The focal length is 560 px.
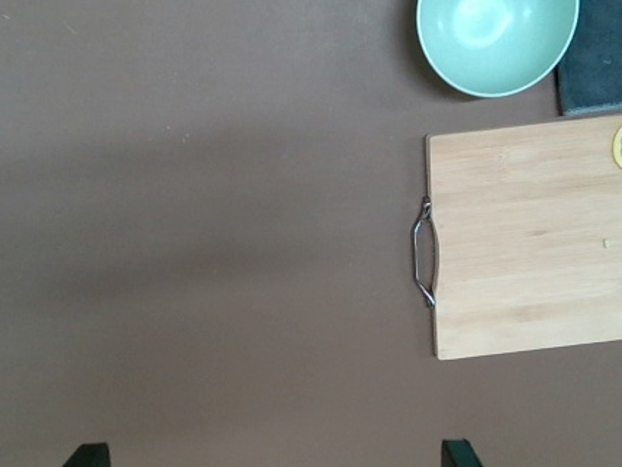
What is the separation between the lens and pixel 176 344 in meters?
0.586

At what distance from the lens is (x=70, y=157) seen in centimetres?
52.8

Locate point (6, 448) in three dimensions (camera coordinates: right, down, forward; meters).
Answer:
(-0.339, 0.240, 0.616)

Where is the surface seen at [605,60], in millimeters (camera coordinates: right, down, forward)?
(271, -160, 515)

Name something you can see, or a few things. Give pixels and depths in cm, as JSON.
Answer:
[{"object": "cutting board", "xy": [542, 244], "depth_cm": 55.6}]

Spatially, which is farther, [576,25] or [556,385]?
[556,385]

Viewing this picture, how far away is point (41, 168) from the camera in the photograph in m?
0.530

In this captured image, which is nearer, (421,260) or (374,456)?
(421,260)

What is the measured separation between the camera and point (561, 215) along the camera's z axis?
1.797 ft

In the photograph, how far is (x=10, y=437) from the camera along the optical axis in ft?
2.008

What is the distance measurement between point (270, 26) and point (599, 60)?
30.3 centimetres

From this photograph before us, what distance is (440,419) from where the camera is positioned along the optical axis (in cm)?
62.1

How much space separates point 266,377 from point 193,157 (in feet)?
0.804

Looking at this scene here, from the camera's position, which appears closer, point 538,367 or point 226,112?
point 226,112

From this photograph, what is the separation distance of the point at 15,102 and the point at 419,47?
0.371 meters

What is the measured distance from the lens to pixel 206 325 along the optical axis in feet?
1.905

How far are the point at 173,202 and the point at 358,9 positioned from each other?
9.71 inches

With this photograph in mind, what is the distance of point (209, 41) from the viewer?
0.502 meters
